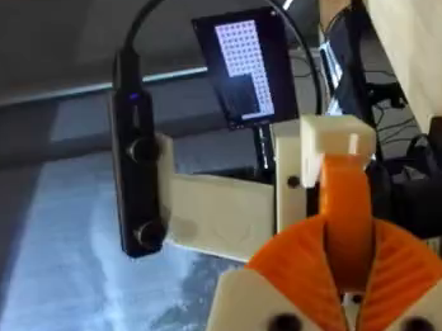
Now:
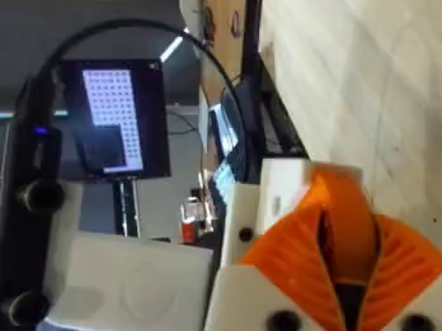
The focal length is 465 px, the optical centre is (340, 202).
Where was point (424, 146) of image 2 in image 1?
out of view
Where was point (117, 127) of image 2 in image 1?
[249, 76]
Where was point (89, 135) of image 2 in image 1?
[227, 86]
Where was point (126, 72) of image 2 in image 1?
[251, 23]
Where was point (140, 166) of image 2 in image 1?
[272, 111]
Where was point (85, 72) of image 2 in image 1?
[217, 28]
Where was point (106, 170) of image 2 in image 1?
[243, 117]
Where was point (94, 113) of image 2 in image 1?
[229, 65]
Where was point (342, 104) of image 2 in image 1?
[422, 26]
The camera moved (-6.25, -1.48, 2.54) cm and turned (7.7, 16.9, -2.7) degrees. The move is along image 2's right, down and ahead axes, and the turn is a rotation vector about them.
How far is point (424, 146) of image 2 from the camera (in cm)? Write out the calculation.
Match in image 1: out of view, so can't triangulate
Estimated depth ≈ 38.9 cm
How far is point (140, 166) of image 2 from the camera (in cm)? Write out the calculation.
Match in image 1: (272, 111)
Lens distortion: small
Corrected for the turn = (272, 111) rotated by (-7.7, -16.9, 2.7) degrees = (127, 163)
Parallax in x = 127 - 140 = -13 px
Pixels from centre = 127 - 340 = -213 px
Depth = (focal length · move right - pixels from centre · move ahead) / parallax = (465 · (-6.25) - (-213) · 2.54) / (-13) = (-2906.25 - (-541.02)) / (-13) = -2365.23 / (-13) = 181.9 cm
